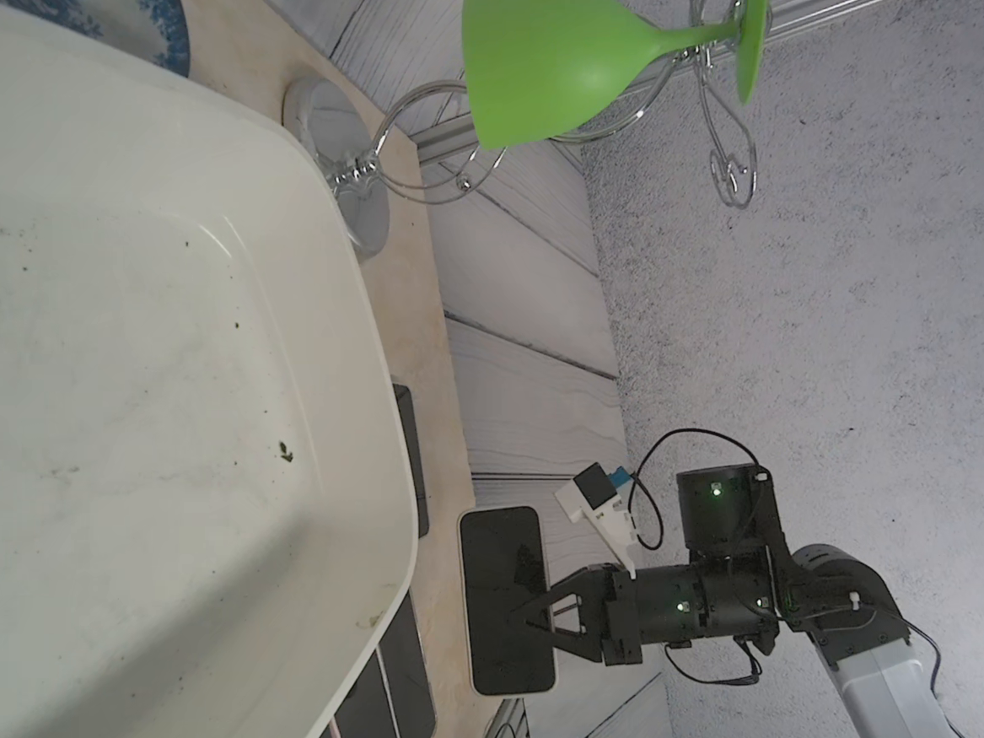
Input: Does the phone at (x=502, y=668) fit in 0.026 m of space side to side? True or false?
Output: False
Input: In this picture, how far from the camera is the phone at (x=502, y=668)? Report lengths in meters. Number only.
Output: 0.465
